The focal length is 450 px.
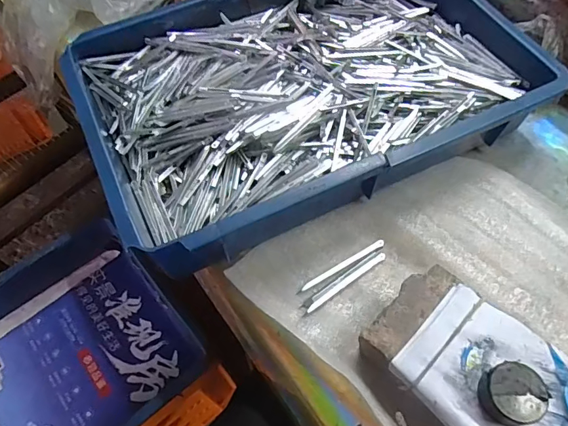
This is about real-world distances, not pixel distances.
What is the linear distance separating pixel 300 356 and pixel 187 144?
8.73 inches

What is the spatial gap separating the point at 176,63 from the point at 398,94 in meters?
0.229

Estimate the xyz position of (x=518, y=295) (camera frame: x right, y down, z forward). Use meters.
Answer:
(0.197, 0.069, 0.374)

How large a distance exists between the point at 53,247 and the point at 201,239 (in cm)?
39.3

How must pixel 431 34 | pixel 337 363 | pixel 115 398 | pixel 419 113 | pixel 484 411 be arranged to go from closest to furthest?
pixel 484 411 → pixel 337 363 → pixel 419 113 → pixel 431 34 → pixel 115 398

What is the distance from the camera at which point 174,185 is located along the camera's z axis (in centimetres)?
42.5

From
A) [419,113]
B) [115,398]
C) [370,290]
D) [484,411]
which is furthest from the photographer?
[115,398]

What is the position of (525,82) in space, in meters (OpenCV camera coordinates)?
(0.240, -0.130, 0.444)

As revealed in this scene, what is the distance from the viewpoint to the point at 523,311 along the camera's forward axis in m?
0.368

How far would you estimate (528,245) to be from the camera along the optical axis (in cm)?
39.4

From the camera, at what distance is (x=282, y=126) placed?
1.396 feet

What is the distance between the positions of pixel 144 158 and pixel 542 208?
37.6 cm

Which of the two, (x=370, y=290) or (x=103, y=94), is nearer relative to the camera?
(x=370, y=290)

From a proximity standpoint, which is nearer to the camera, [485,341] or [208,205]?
[485,341]

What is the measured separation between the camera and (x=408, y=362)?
1.054 ft

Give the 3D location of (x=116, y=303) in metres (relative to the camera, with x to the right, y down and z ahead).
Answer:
(-0.249, 0.135, 0.662)

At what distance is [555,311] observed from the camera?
14.46 inches

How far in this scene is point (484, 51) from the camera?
18.50 inches

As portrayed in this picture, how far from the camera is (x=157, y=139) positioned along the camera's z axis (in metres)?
0.433

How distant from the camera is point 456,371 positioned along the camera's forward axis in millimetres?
317

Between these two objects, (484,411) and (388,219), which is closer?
(484,411)

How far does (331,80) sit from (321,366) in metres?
0.273

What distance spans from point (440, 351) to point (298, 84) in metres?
0.279
